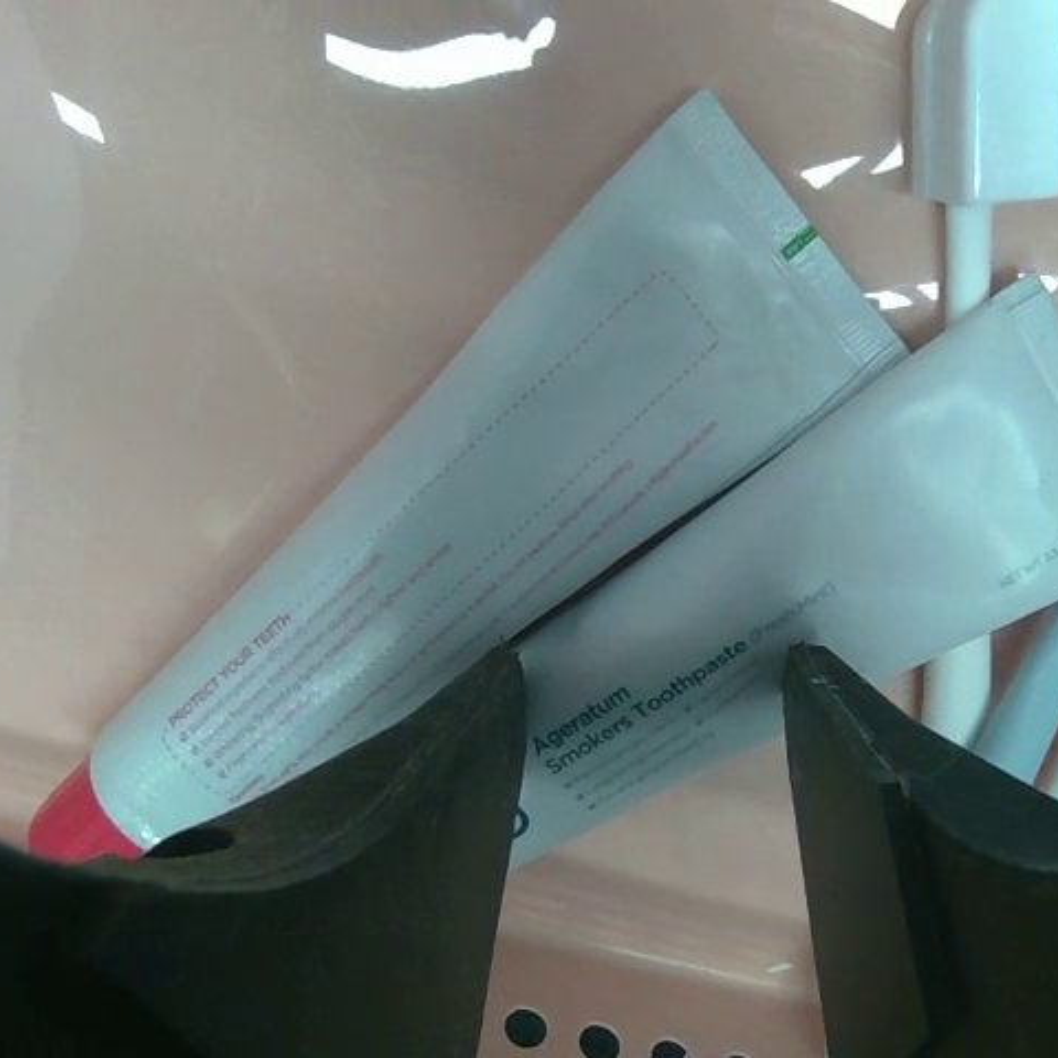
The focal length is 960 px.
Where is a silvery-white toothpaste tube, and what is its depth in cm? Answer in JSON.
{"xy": [688, 331], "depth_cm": 14.0}
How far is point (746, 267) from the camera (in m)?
0.136
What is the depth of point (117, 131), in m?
0.135
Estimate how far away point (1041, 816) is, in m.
0.078
